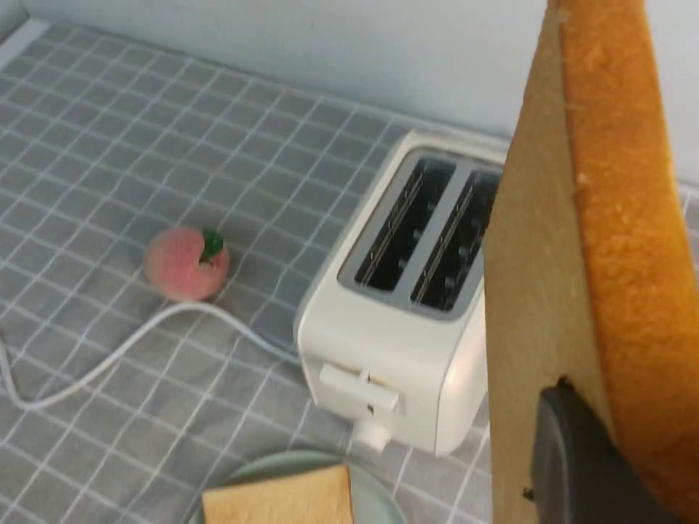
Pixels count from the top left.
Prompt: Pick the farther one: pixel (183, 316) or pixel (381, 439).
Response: pixel (183, 316)

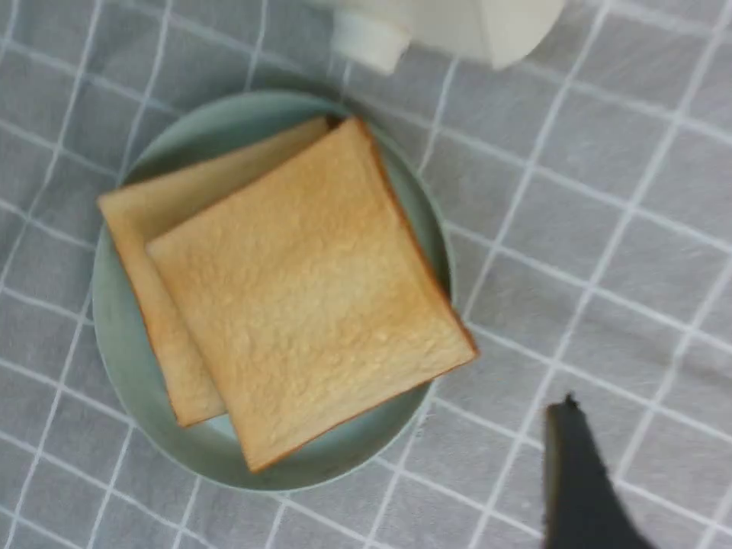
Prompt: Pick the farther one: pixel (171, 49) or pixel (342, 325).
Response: pixel (171, 49)

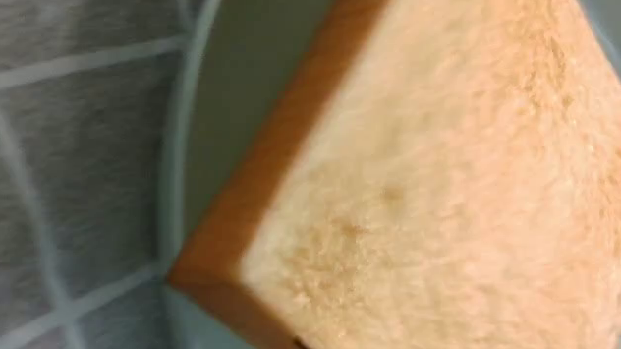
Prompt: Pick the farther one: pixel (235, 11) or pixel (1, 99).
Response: pixel (235, 11)

